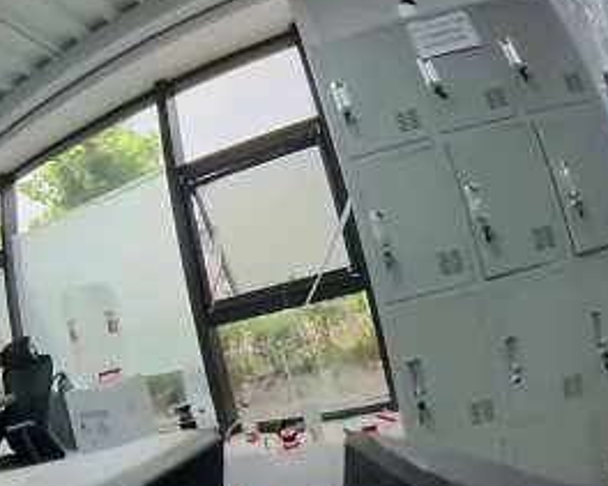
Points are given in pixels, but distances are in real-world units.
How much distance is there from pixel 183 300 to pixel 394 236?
1.390 m

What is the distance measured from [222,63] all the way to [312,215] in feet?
3.768

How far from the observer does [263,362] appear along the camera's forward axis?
1.812 metres

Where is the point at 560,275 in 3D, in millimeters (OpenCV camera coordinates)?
(747, 84, 893)

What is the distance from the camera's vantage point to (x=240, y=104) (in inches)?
79.28

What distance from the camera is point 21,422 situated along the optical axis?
1417mm

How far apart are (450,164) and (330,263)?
900 millimetres

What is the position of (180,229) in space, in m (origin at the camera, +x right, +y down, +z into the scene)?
(-0.697, -0.083, 1.895)

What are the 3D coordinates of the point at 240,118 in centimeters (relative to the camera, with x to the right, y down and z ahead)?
(-37.0, -74.7, 200.1)

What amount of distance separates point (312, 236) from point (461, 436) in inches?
46.96

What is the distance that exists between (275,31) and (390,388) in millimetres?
2097

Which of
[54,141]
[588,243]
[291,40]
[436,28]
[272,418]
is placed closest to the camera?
[588,243]

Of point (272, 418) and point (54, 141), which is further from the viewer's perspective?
point (54, 141)

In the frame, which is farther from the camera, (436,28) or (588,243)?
(436,28)

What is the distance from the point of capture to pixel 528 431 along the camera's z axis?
85.3cm

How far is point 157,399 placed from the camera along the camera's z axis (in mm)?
1914

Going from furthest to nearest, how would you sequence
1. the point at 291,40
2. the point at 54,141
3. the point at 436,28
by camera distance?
1. the point at 54,141
2. the point at 291,40
3. the point at 436,28

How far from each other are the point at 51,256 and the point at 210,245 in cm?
135.2

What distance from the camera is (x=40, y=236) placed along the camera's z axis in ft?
7.402

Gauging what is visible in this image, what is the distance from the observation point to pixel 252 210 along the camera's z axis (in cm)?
193.2

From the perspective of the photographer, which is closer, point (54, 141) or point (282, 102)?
point (282, 102)

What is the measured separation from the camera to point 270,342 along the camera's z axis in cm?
181.1

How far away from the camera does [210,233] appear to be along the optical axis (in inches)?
77.50
